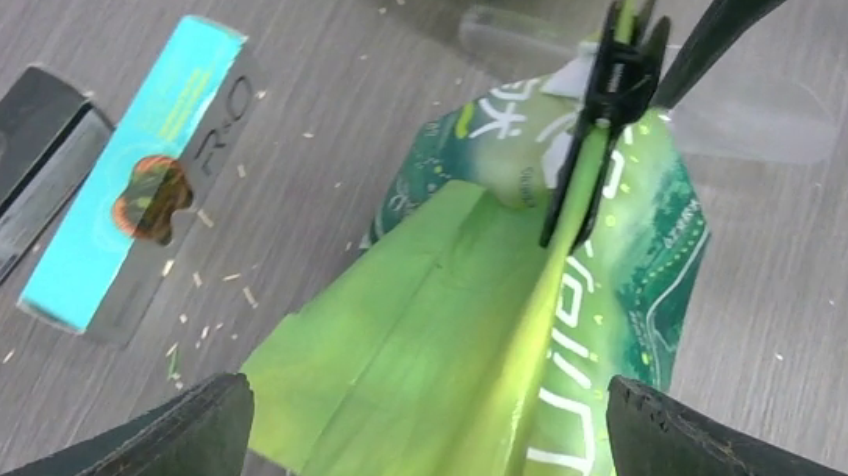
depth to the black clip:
187 millimetres.
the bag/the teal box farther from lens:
The teal box.
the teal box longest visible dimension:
188 millimetres.
